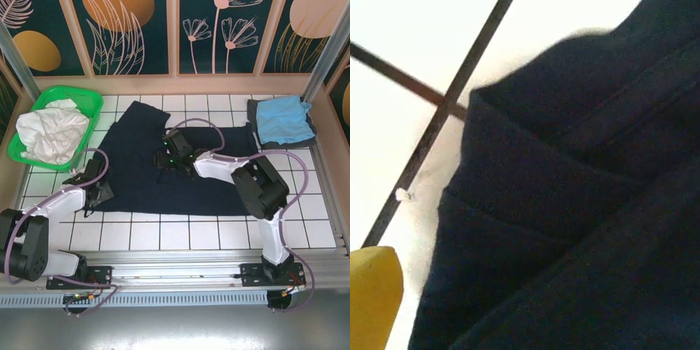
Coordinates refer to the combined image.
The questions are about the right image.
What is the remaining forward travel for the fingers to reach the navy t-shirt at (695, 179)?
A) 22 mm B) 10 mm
A

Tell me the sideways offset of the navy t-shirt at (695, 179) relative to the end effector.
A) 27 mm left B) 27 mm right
B

